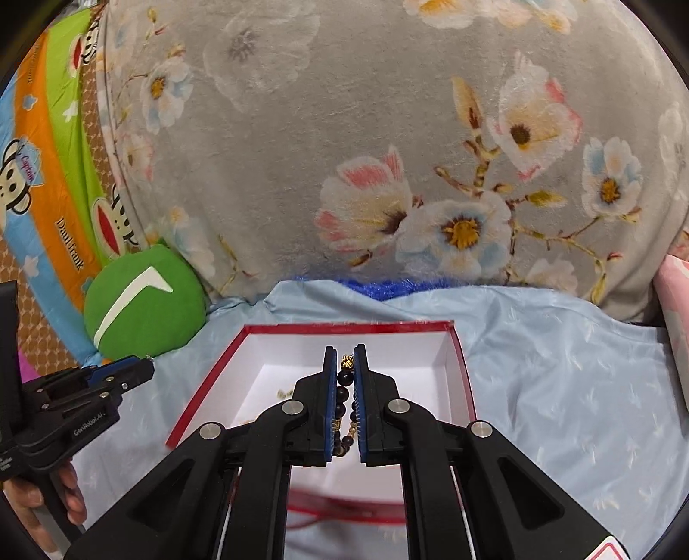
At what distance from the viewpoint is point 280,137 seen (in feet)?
1.217

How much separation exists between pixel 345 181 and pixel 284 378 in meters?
0.338

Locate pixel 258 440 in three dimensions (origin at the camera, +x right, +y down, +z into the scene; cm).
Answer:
(-2.4, 4.2, 6.3)

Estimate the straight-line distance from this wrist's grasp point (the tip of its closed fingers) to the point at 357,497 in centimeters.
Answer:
22.3

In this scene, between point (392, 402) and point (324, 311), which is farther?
point (324, 311)

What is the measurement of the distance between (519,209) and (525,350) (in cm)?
22.8

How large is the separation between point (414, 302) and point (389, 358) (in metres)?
0.120

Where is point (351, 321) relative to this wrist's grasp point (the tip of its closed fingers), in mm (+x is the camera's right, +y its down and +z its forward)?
(9, 22, 353)

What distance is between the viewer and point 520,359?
1.107ft

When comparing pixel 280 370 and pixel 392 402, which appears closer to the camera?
pixel 392 402

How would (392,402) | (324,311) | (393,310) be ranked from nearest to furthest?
(392,402) < (393,310) < (324,311)

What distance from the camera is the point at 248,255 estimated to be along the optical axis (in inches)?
21.47

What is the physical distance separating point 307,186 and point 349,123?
131 mm

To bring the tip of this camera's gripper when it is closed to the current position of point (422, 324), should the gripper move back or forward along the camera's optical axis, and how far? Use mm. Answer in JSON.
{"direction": "forward", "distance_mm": 227}

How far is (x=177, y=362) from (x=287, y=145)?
47.4cm

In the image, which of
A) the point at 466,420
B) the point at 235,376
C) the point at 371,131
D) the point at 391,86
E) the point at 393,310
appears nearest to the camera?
the point at 466,420

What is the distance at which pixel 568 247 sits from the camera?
0.361 m

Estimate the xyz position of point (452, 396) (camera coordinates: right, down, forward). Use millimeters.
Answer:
(141, 142, 315)

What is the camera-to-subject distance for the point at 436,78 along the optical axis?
26.7cm

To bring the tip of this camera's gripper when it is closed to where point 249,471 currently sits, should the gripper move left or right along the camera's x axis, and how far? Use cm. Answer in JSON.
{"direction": "left", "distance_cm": 2.5}

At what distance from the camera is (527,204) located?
0.350 metres

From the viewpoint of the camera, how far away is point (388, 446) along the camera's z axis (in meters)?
0.066

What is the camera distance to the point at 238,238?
20.44 inches

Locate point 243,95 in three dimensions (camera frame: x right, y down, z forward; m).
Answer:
(-0.169, -0.317, 0.328)

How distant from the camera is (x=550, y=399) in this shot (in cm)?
27.1

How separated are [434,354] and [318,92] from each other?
429 millimetres

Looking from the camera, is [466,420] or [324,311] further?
[324,311]
